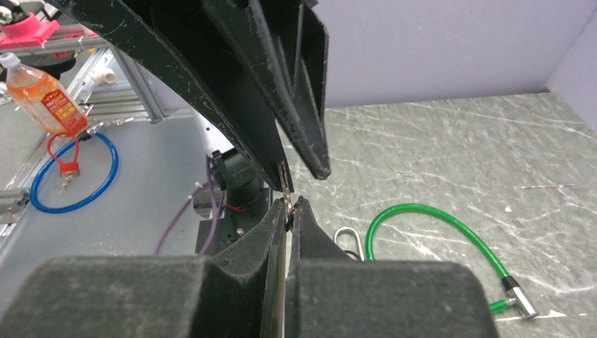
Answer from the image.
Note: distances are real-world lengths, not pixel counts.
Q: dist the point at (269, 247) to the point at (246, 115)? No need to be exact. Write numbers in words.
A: three inches
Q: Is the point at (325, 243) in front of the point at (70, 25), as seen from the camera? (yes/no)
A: yes
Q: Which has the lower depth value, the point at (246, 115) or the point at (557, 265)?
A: the point at (246, 115)
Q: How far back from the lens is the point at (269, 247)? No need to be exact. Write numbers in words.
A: three inches
